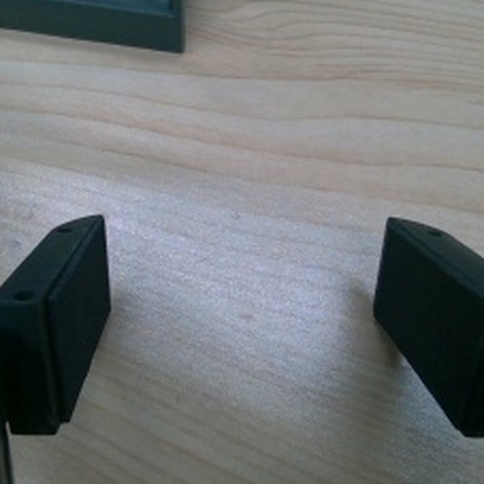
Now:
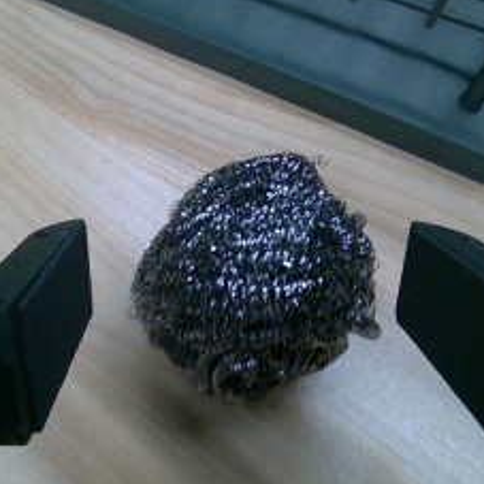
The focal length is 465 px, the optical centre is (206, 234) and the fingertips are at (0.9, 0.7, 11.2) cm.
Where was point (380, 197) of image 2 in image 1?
[50, 99]
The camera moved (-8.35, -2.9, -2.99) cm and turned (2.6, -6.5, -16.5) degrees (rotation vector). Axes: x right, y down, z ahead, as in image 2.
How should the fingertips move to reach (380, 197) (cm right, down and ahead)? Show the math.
Same point in image 1: (50, 99)
Lens distortion: small
With the camera's turn undone = (50, 99) rotated by (-2.6, 6.5, 16.5) degrees = (147, 95)
Parallax in x = 147 - 380 = -233 px
Pixels from centre = 147 - 206 = -59 px
Depth = (focal length * move right - pixels from centre * move ahead) / parallax = (465 * (-8.35) - (-59) * (-2.99)) / (-233) = (-3882.75 - 176.41) / (-233) = -4059.16 / (-233) = 17.4 cm
Right of the camera = (x - centre x) * depth / focal length = (380 - 206) * 17.4 / 465 = 6.5 cm
Down from the camera = (y - centre y) * depth / focal length = (197 - 234) * 17.4 / 465 = -1.4 cm
From the fingertips = (right, down, depth) - fingertips = (6.5, -1.4, 17.4) - (0.9, 0.7, 11.2) = (5.6, -2.1, 6.2) cm
Would closing now pinch that exact spot? no
